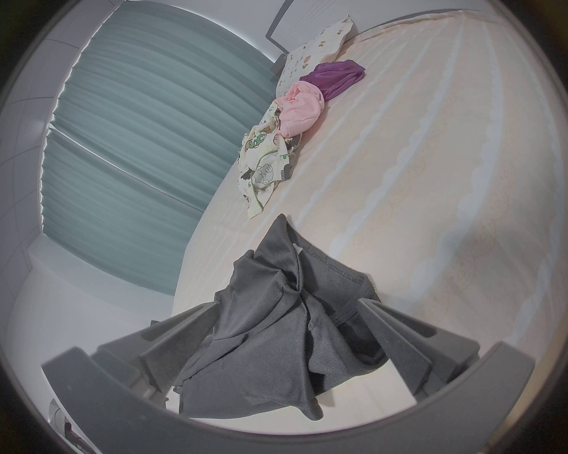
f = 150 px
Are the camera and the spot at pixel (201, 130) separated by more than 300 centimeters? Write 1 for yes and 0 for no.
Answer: 0
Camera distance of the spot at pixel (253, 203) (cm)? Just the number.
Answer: 31.9
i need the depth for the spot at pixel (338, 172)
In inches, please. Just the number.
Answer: 7.4
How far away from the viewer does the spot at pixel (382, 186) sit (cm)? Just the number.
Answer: 13.1
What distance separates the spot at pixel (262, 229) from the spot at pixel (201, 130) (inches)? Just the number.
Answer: 59.1
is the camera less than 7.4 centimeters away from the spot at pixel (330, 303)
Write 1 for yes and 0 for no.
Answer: 0
